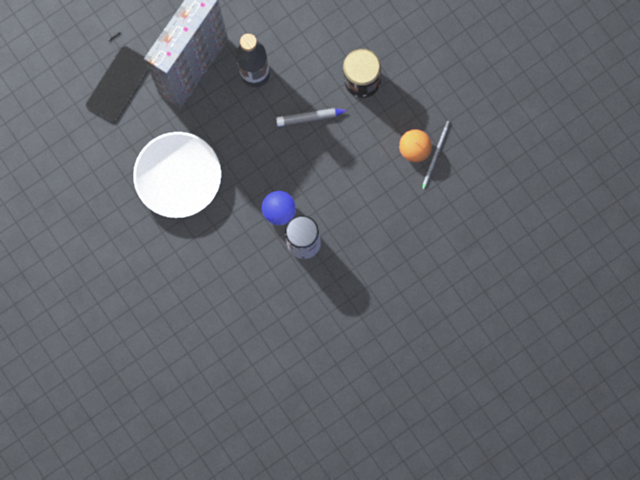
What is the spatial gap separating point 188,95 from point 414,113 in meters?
0.46

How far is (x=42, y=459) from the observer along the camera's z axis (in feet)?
13.25

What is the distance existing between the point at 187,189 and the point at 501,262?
645 millimetres

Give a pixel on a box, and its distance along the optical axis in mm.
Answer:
[186,49], 3926 mm

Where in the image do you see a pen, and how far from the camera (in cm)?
[436, 154], 412.3 cm

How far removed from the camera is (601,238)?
13.415ft

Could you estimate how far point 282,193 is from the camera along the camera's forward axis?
4.07 m

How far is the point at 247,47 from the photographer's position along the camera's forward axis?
3943mm

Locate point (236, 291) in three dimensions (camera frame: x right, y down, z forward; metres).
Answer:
(-0.166, 0.103, 4.090)

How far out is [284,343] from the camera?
4.07 m

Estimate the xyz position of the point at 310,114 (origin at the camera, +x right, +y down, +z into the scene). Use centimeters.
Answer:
(-1.9, -25.3, 413.4)

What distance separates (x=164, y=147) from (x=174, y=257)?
22.3 centimetres

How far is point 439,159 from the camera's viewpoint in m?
4.13

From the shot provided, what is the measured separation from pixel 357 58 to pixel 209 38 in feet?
0.97

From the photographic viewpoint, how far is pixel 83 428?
404.8 cm

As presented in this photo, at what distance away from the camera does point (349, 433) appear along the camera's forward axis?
4032 millimetres
